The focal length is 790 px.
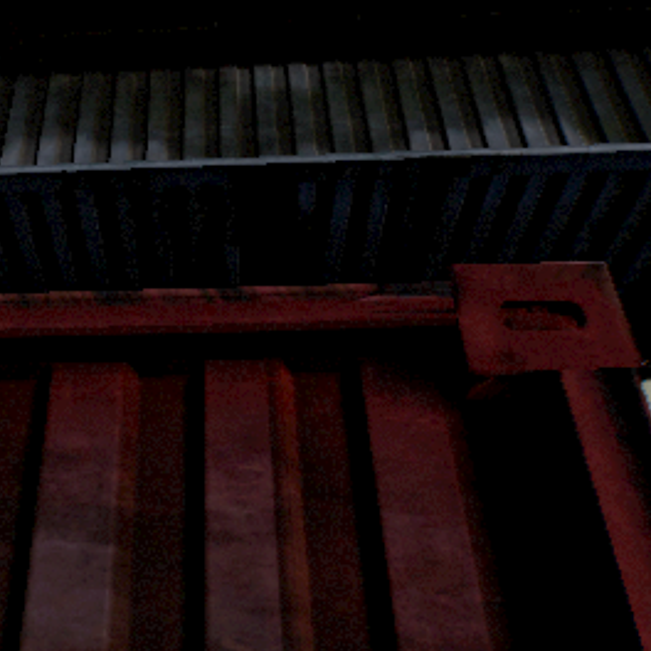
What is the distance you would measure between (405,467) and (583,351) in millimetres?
363

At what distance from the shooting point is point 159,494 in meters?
1.36

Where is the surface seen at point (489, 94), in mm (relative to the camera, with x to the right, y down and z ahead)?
(1260, -1848, 7165)

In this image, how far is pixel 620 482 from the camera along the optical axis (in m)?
1.33

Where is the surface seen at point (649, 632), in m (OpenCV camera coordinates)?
(0.44, 0.44, 1.18)

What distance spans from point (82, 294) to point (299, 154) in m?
5.24

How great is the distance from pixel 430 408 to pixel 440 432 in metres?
0.05

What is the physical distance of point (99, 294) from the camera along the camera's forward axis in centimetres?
146

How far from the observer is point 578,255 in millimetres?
7545

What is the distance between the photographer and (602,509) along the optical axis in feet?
4.25

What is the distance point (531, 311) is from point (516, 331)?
8 centimetres

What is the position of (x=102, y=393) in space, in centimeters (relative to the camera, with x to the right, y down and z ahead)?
(-43, 13, 145)

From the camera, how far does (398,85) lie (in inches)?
282

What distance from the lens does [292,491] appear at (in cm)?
137

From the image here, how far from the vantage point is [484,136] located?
6831mm

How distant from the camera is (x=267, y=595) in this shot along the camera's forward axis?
1.25 m
